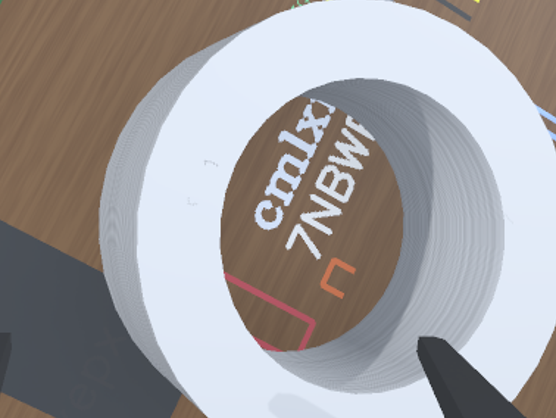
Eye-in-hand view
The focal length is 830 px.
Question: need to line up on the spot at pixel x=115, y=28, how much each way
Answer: About 2.3 cm left and 3.0 cm up.

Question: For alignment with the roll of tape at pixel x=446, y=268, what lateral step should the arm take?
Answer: Close to 7.0 cm right.

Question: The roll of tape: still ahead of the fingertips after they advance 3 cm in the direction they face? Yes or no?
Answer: Yes

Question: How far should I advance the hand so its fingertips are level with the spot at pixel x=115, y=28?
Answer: Approximately 10.7 cm.

